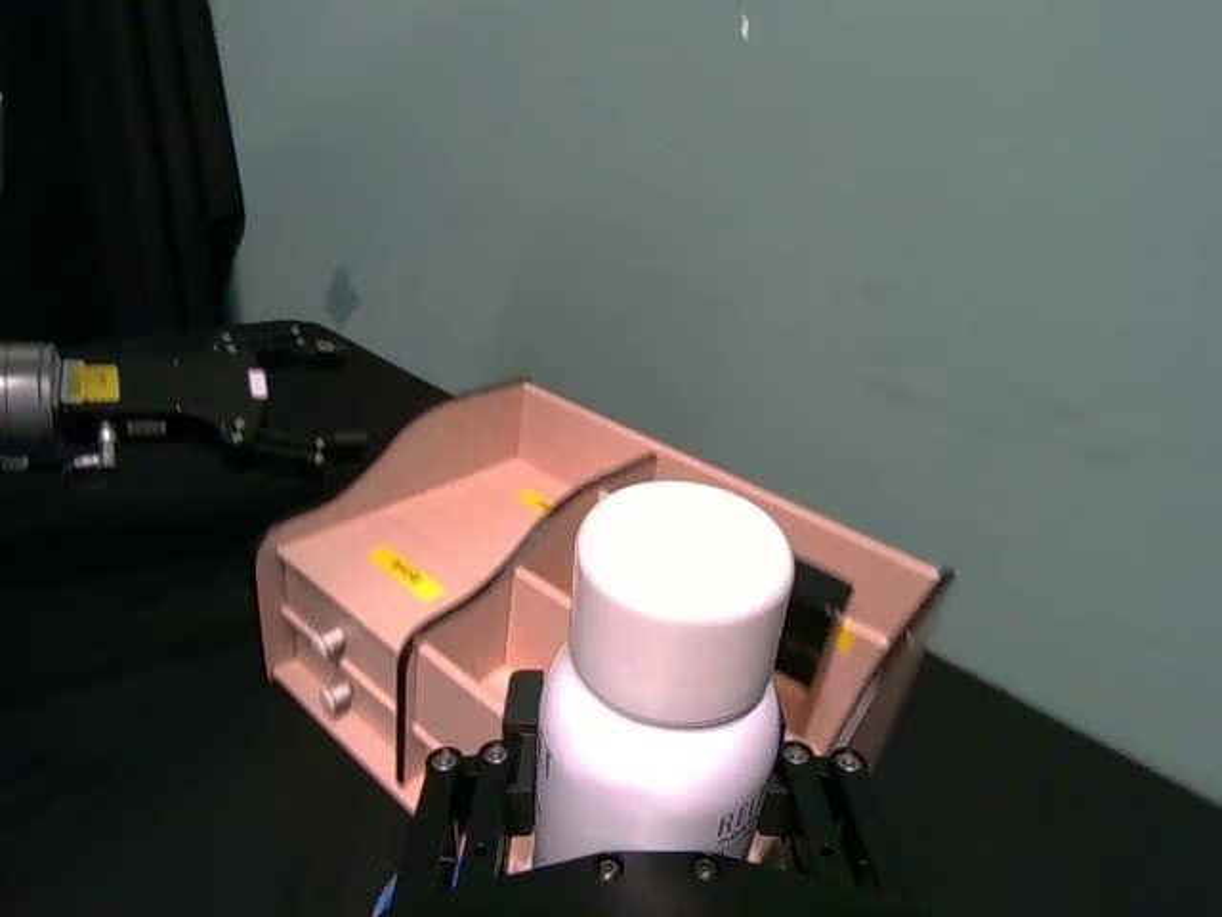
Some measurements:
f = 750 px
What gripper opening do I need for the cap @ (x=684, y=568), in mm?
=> It's about 28 mm across.
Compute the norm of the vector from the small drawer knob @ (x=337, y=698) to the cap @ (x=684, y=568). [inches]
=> 12.9 in
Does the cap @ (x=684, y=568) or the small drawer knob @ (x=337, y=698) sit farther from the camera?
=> My answer is the small drawer knob.
